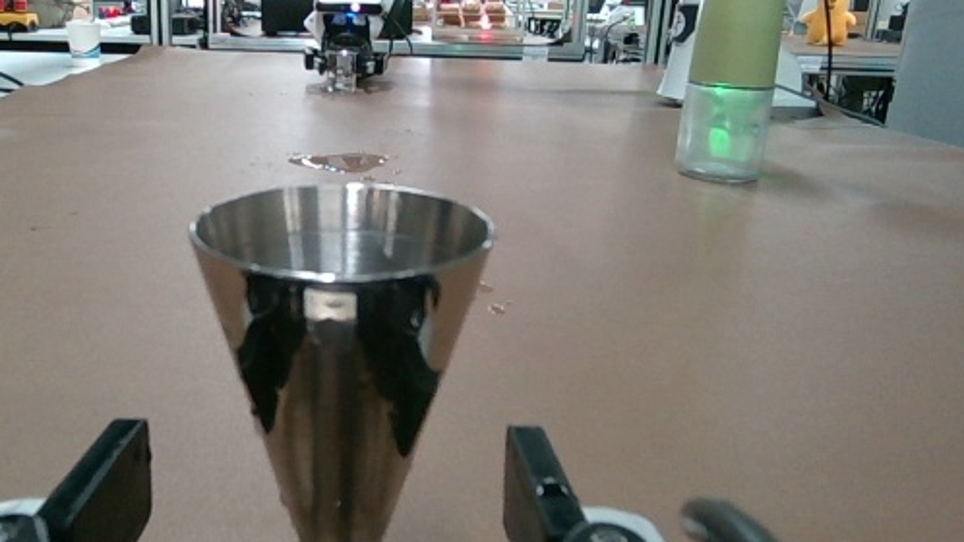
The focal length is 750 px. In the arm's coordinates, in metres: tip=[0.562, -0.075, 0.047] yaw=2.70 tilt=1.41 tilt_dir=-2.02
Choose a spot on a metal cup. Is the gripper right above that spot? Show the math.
Metal cup: at (341, 357)
Spot straight below the gripper: below the picture
Gap right in the picture: about 0.005 m
Gap up in the picture: about -0.050 m, after correcting for the viewing angle (in raw pixels, the point is above the landing spot)
Picture right, in the arm's axes = (cos(yaw), sin(yaw)) = (cos(2.70), sin(2.70)) = (-0.904, 0.427)
Picture up, in the arm's axes = (-sin(yaw), cos(yaw)) = (-0.427, -0.904)
Move = gap right * picture right + gap up * picture up = 0.005 * (-0.904, 0.427) + (-0.050) * (-0.427, -0.904) = (0.017, 0.047) m
New position = tip + move = (0.562, -0.075) + (0.017, 0.047) = (0.579, -0.028) m
Length of the move = sqrt(0.017^2 + 0.047^2) = 0.050 m
Lined up (within 0.02 m)? 0.050 >= 0.02, so no
